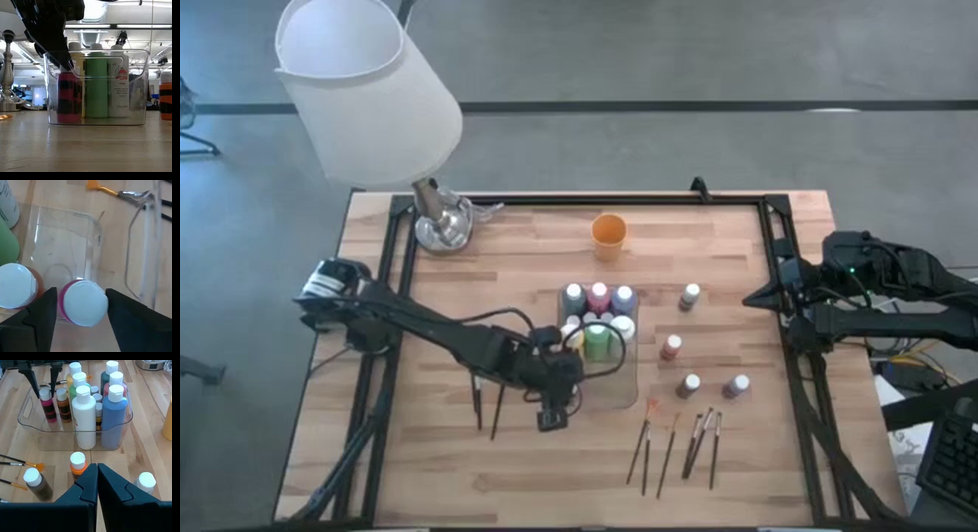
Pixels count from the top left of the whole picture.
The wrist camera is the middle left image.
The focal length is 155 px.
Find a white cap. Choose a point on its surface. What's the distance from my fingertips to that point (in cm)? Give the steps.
Where the fingertips would meet: pixel (82, 294), depth ≈ 11.0 cm
White cap: pixel (83, 301), depth ≈ 9.3 cm
Ahead = object depth - fingertip depth = 9.3 - 11.0 = -1.7 cm
Right of the fingertips ≈ -0.1 cm
Down from the fingertips ≈ 0.1 cm
Distance = √(ahead² + right² + down²) = √((-1.7)² + (-0.1)² + 0.1²) = 1.7 cm
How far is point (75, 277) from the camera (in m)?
0.199
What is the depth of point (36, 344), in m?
0.061
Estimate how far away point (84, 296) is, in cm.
9.3
